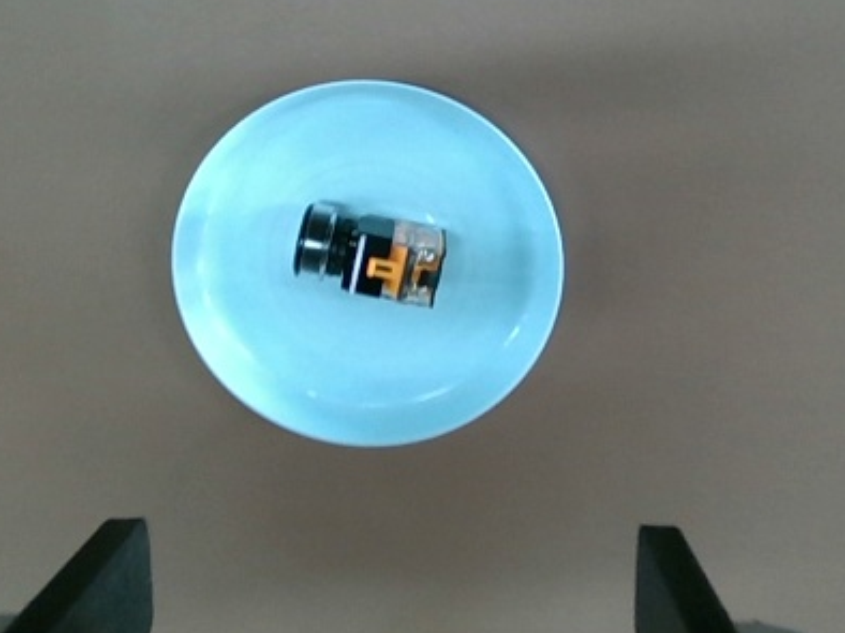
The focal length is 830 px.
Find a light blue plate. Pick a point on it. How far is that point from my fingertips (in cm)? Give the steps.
Where the fingertips would meet: pixel (401, 546), depth: about 16.4 cm
Light blue plate: pixel (337, 367), depth: about 42.5 cm
Ahead = object depth - fingertip depth = 42.5 - 16.4 = 26.1 cm
Right of the fingertips: about -4.9 cm
Down from the fingertips: about 0.4 cm
Total distance = sqrt(ahead^2 + right^2 + down^2) = sqrt(26.1^2 + (-4.9)^2 + 0.4^2) = 26.6 cm
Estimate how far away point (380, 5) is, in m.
0.371
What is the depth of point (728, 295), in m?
0.422
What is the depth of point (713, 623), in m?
0.115
